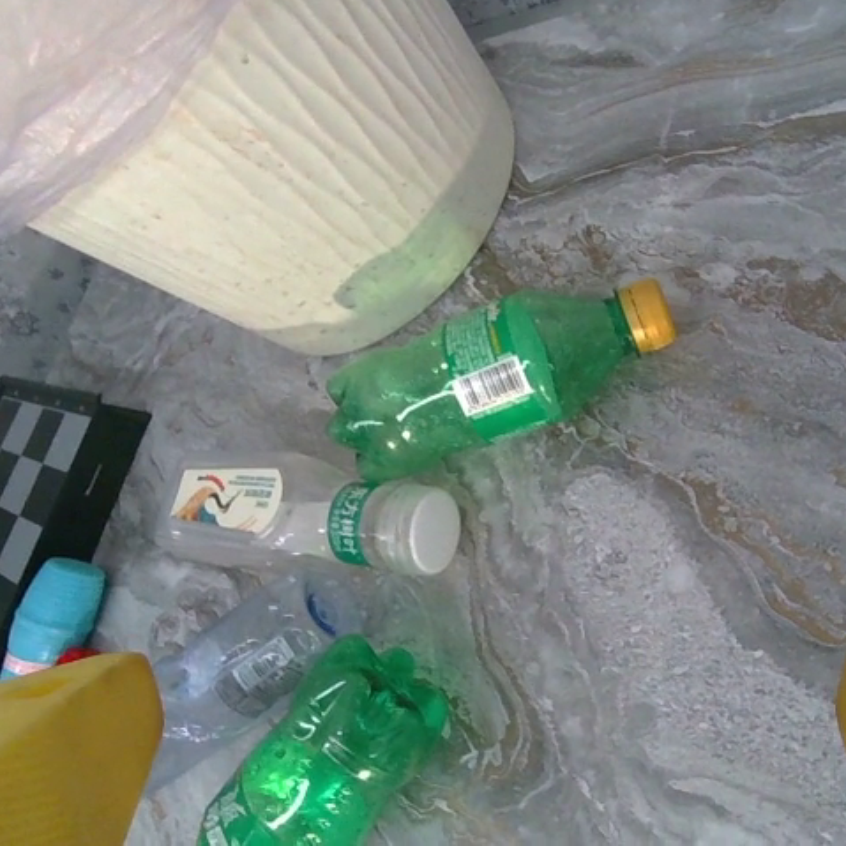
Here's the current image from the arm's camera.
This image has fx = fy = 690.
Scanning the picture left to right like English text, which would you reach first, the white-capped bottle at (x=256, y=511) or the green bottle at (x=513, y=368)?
the white-capped bottle
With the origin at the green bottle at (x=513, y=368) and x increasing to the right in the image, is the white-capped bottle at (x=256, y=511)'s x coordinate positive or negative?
negative
